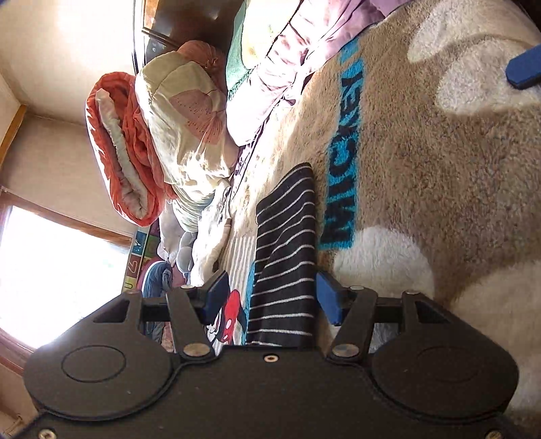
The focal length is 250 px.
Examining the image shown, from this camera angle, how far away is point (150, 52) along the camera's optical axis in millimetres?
744

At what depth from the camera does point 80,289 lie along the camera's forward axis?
144.7 cm

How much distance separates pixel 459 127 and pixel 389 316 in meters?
0.09

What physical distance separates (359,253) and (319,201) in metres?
0.07

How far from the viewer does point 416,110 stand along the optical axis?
0.12 metres

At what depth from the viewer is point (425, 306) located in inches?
2.96

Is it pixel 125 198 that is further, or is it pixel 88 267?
pixel 88 267

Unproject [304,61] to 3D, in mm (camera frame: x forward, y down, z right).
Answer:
(307, -222, 47)

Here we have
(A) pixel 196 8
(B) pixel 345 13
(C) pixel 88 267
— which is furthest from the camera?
(C) pixel 88 267

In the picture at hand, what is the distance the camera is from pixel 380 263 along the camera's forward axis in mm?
116

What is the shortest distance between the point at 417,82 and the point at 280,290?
0.551 feet

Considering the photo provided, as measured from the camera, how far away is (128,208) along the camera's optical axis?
79.1 cm

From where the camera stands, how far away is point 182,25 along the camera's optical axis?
1.941 ft

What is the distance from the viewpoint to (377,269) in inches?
4.61

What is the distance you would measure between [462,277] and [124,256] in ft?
6.38

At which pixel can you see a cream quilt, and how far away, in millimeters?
(189, 111), 552 millimeters

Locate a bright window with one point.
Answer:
(57, 270)

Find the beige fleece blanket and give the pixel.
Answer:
[423, 162]

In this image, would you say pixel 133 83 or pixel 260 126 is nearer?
pixel 260 126

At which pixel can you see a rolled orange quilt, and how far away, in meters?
[125, 152], 0.717 meters

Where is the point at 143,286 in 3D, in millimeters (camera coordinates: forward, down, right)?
(1286, 395, -740)
